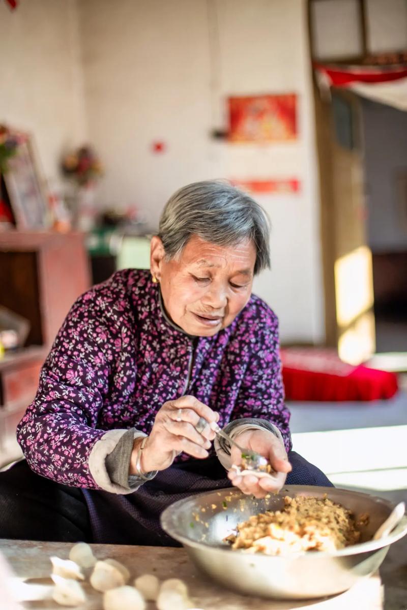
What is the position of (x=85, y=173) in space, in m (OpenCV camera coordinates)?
(-0.96, -1.08, 5.60)

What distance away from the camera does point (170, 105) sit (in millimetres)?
6016

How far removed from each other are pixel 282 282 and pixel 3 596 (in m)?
5.05

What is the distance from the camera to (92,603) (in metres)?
1.09

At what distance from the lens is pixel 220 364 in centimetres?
179

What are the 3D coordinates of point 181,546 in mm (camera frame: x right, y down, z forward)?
(-46, 512, 1453)

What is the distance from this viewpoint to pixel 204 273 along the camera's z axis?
153 cm

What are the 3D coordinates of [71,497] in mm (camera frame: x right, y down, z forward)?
(-326, 477, 1697)

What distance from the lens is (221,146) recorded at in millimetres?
5973

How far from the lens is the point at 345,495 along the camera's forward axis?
1304 mm

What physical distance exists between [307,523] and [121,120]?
212 inches

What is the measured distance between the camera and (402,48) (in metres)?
5.64

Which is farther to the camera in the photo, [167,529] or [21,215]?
[21,215]

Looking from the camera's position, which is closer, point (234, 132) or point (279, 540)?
point (279, 540)

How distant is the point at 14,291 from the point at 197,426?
11.7 ft

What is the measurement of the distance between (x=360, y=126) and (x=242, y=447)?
16.0ft

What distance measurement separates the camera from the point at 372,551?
1.08 meters

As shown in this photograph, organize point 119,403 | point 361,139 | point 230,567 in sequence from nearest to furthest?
point 230,567, point 119,403, point 361,139

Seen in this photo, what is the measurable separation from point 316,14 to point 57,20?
2.15 m

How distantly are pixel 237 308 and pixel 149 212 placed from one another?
4.63m

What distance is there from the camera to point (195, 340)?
1.75m

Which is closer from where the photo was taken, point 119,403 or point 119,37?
point 119,403

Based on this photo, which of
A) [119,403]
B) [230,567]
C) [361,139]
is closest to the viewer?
[230,567]
